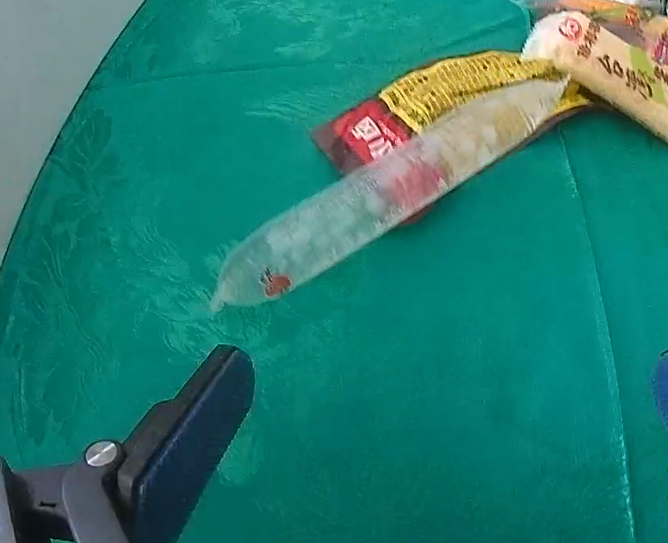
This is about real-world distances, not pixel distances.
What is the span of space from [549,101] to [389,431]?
0.134 m

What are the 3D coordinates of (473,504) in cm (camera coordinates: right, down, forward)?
(3.6, 6.8, 12.3)

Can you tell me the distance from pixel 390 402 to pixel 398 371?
0.034 feet

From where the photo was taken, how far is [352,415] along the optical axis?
142mm

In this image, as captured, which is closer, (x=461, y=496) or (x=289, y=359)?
(x=461, y=496)

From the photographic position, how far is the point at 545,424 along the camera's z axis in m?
0.131

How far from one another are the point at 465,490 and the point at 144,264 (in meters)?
0.136

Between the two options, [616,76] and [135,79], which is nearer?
[616,76]

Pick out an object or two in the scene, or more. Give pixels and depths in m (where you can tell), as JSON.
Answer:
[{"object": "pale packet", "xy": [632, 89], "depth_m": 0.168}, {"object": "yellow packet", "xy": [468, 85]}, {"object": "long clear packet", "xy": [383, 190]}, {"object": "green bedspread", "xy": [445, 456], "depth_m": 0.132}]

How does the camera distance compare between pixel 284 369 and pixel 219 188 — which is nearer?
pixel 284 369

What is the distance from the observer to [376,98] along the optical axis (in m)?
0.195

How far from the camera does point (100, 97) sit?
0.761 feet

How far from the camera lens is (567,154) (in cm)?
18.2

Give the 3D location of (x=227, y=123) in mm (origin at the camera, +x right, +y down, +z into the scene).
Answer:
(-51, -65, 209)

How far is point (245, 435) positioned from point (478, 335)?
0.081 meters

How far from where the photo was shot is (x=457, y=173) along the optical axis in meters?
0.161

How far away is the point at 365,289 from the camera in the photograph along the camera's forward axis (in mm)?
162

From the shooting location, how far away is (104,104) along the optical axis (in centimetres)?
22.8
